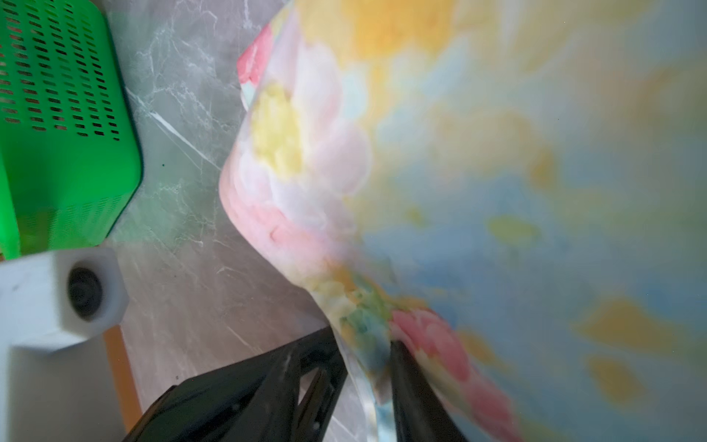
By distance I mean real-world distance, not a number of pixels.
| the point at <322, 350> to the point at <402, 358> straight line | 4 centimeters |
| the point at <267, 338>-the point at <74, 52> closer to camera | the point at <267, 338> |
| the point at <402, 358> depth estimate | 8 centimeters |
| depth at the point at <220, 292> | 20 centimeters |
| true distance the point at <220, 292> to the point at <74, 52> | 25 centimeters |
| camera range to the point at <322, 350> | 11 centimeters |
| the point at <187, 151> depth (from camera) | 20 centimeters |
